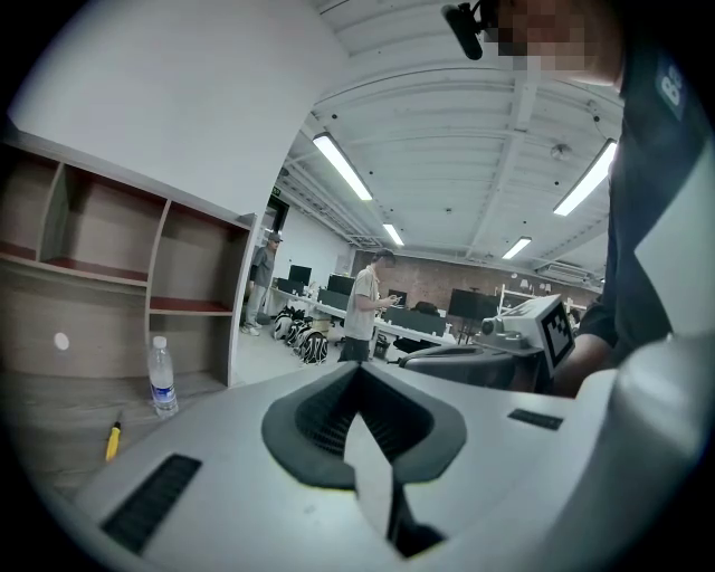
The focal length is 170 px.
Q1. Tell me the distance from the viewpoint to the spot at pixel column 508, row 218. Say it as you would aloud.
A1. two hundred two centimetres

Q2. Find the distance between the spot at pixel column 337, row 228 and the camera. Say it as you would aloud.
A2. three hundred ninety-nine centimetres

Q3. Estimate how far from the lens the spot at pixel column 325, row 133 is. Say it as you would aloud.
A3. one hundred six centimetres

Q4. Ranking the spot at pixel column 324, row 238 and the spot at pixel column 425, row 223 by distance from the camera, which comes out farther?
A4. the spot at pixel column 324, row 238

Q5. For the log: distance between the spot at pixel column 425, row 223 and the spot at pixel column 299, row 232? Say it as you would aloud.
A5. two hundred seventy centimetres

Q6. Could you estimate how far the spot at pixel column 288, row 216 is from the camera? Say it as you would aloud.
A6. three hundred twenty-three centimetres

